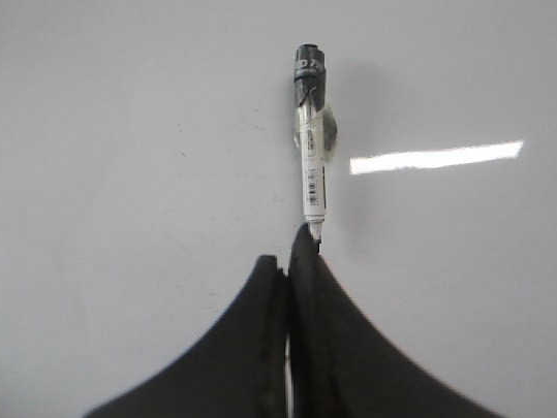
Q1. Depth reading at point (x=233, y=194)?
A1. 0.353 m

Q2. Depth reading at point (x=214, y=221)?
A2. 0.354 m

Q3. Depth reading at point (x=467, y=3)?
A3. 0.339 m

